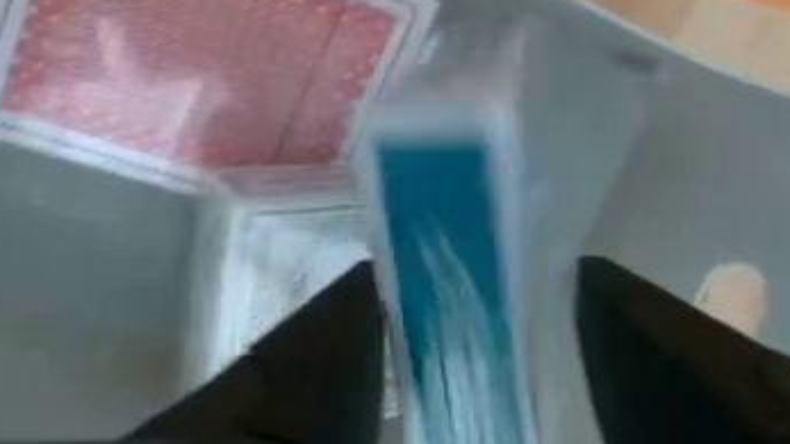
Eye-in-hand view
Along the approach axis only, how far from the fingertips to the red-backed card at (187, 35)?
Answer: 6.2 centimeters.
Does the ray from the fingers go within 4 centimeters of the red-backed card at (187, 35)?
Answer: No.
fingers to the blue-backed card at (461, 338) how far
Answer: 1.5 centimeters.
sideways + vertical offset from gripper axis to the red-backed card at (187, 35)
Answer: 5.8 centimeters to the left, then 2.5 centimeters up.
